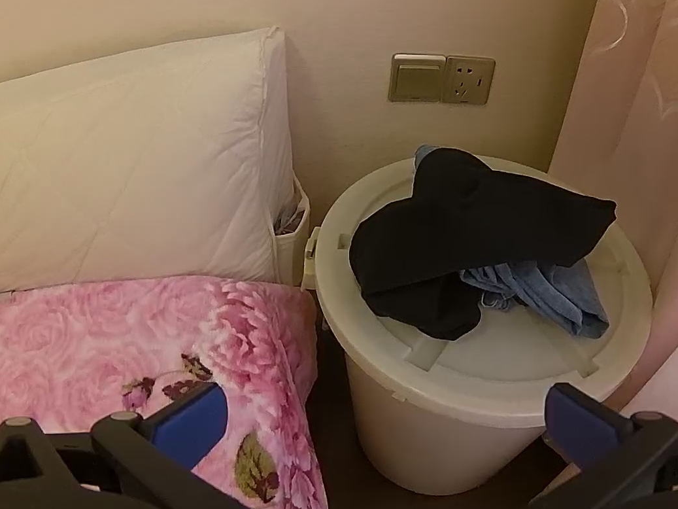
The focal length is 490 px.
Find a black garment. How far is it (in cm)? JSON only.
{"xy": [467, 212], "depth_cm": 53.3}
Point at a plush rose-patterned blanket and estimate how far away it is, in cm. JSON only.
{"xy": [67, 354], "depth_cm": 50.2}
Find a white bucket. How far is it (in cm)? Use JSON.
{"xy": [445, 413], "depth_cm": 53.3}
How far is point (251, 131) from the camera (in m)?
0.59
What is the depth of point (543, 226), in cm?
52.5
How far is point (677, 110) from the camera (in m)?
0.55
